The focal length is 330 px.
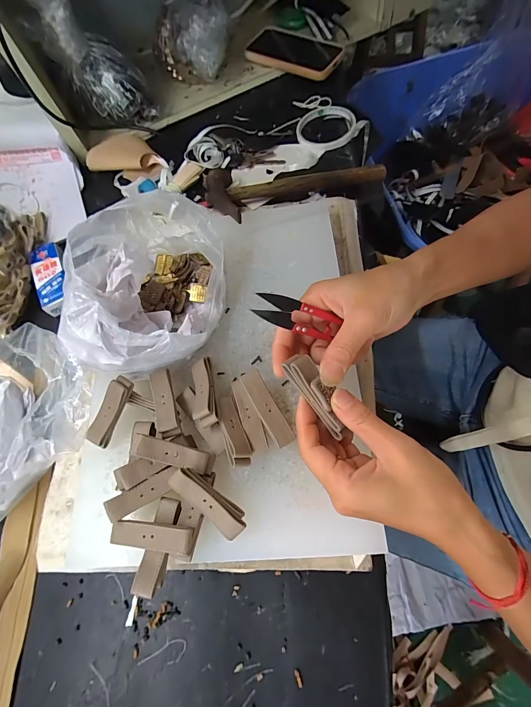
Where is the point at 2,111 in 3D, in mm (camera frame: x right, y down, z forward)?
(-431, -397, 549)

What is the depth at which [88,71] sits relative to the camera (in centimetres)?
50.1

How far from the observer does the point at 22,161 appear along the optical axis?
1.765ft

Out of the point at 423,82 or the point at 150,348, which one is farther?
the point at 423,82

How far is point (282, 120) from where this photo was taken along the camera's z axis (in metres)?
0.513

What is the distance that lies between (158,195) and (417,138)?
0.683m

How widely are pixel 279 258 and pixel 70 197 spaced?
373 mm

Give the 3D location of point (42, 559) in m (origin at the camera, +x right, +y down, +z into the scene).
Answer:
(-0.200, 0.185, 0.293)

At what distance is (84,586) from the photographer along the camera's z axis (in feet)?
0.990

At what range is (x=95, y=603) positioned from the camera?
0.295 metres

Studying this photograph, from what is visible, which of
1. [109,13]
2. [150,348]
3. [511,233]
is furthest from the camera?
[109,13]

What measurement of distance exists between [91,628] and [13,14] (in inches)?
27.95

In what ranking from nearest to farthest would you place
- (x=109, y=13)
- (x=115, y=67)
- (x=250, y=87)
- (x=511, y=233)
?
(x=511, y=233), (x=115, y=67), (x=250, y=87), (x=109, y=13)

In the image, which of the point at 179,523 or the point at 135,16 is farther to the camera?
the point at 135,16

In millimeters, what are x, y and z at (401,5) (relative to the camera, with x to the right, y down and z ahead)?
(228, -584, 552)

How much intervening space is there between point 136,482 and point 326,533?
156 millimetres

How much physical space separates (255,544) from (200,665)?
117mm

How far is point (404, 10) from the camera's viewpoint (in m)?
0.562

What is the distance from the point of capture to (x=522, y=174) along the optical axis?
59.1cm

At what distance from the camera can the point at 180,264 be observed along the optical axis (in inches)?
13.98

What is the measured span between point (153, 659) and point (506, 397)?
0.425 meters

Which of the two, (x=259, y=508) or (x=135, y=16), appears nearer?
(x=259, y=508)

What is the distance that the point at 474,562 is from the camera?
19.3cm
